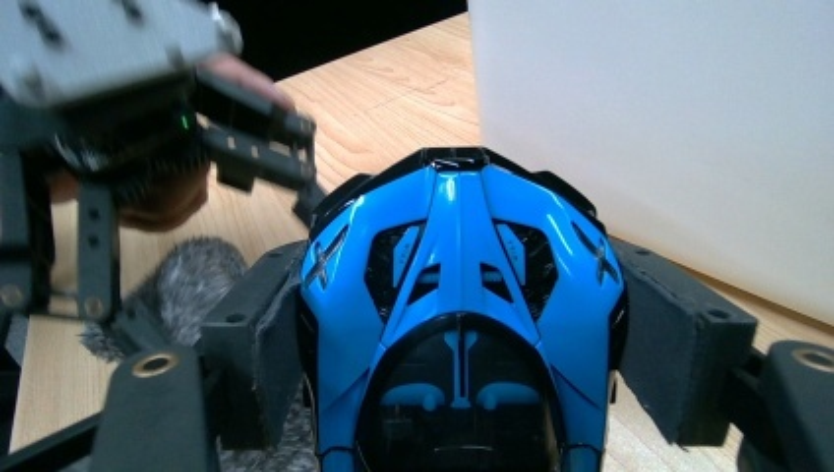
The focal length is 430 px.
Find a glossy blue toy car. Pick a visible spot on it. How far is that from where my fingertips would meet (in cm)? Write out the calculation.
Where the fingertips would meet: pixel (450, 260), depth ~ 11.2 cm
Glossy blue toy car: pixel (465, 309), depth ~ 7.0 cm
Forward = object depth - fingertip depth = 7.0 - 11.2 = -4.2 cm
Right of the fingertips ~ -0.1 cm
Down from the fingertips ~ 0.6 cm
Straight-line distance = sqrt(forward**2 + right**2 + down**2) = sqrt((-4.2)**2 + (-0.1)**2 + 0.6**2) = 4.2 cm
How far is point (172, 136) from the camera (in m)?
0.170
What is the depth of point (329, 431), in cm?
7.5
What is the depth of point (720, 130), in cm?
16.6
